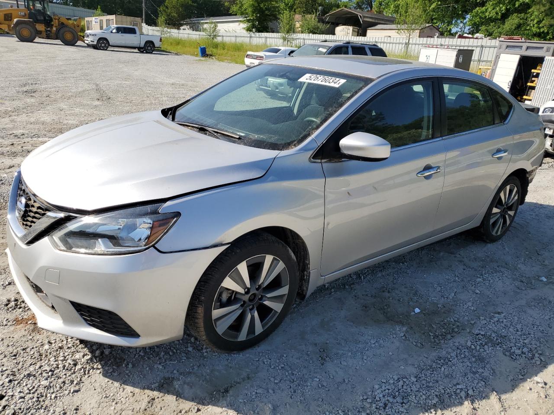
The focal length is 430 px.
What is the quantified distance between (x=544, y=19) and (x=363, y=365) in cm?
4327

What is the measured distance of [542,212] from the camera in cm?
537

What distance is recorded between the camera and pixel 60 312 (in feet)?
7.27

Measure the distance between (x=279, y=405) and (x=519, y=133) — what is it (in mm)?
3386

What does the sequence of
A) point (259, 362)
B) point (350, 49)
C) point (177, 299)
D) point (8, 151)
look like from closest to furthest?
1. point (177, 299)
2. point (259, 362)
3. point (8, 151)
4. point (350, 49)

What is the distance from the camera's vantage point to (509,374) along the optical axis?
8.79 feet

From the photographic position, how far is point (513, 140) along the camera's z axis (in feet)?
13.1

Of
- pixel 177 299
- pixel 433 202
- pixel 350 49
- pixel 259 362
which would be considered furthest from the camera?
pixel 350 49

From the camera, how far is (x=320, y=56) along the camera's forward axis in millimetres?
3752

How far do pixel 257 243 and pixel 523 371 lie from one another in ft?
6.25

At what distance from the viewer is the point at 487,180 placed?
12.6ft

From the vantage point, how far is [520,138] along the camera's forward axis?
4062 mm

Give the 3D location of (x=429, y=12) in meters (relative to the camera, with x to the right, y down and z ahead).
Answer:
(17.48, -22.28, 48.72)

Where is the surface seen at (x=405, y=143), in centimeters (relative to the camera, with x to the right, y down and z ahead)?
(95, -47, 315)

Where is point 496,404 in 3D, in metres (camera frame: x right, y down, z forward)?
(1.26, 1.13, 2.45)

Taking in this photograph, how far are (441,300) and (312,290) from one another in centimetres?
120

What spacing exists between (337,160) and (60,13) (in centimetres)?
7990

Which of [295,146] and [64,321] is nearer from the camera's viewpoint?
[64,321]

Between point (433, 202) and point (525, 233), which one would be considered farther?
point (525, 233)

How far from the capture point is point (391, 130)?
310 centimetres

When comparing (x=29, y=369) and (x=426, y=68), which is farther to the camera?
(x=426, y=68)

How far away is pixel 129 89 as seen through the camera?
42.3ft

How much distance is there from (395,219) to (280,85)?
53.8 inches
